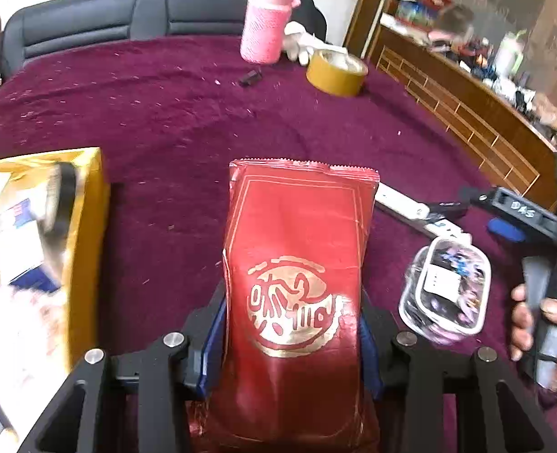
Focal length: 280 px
Give me the depth of the point at <289, 65>.
Roughly 19 in.
Compute the norm of the vector from the point at <218, 430> to the point at <350, 96>.
Roughly 20 in.
Give me the range from the camera to the point at <350, 96>.
Roughly 18 in.
Please report the distance between the lens and the point at <257, 392>.
Roughly 3 in.
Tell me the depth offset from the point at <218, 430> to the point at <231, 156>.
Roughly 8 in.
How far is the point at <318, 13> from me, looking through this camera?
Roughly 48 in.
how far apart the point at <257, 392> and the point at <318, 13>
Roughly 67 in.
